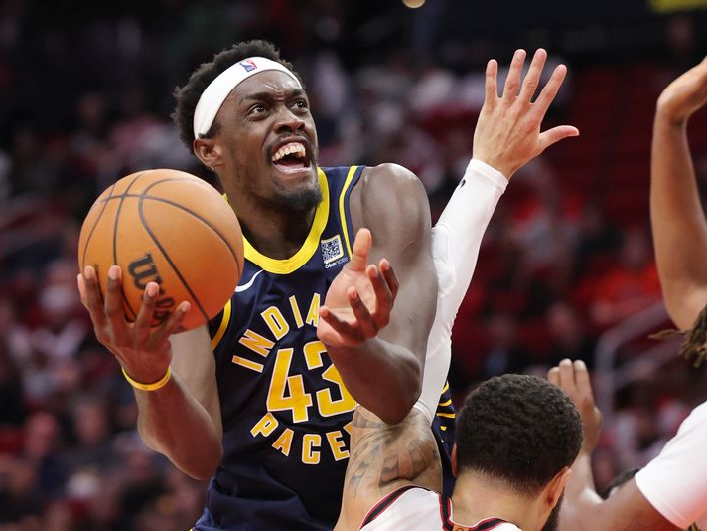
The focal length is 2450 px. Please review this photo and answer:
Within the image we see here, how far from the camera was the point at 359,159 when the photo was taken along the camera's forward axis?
82.8 feet

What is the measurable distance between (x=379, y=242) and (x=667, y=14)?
18.3 meters

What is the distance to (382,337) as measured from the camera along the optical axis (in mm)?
7191

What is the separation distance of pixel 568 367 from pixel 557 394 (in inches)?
85.4

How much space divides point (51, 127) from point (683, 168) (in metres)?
21.6

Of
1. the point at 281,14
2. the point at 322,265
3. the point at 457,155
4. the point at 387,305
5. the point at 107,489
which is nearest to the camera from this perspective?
the point at 387,305

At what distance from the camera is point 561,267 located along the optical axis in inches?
863

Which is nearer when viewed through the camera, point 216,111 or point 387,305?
point 387,305

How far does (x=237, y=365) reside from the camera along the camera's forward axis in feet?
26.0

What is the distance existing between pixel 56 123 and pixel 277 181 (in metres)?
22.9

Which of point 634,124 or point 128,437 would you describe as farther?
point 634,124

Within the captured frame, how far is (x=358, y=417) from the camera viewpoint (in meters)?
7.22

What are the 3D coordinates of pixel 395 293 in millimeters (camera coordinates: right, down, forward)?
(109, 73, 6304)

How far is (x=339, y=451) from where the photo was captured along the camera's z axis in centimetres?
784

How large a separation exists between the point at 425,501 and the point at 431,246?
162cm

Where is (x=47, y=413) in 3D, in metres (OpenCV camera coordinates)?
(-2.80, 1.35, 22.39)

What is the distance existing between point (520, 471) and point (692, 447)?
1341 millimetres

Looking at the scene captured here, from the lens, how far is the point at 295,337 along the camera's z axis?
311 inches

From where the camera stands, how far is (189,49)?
3018cm

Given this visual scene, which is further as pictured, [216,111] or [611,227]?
[611,227]

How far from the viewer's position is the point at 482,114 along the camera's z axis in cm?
828

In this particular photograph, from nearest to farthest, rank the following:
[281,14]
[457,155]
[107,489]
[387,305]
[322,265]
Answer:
[387,305], [322,265], [107,489], [457,155], [281,14]

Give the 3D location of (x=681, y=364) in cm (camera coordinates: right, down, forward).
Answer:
(266, 80, 1983)
